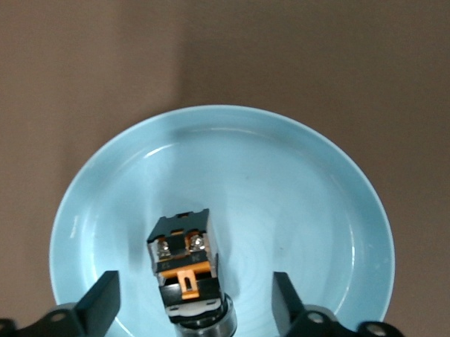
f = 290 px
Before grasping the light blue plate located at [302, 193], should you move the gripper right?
Yes.

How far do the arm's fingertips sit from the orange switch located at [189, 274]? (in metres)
0.034 metres.

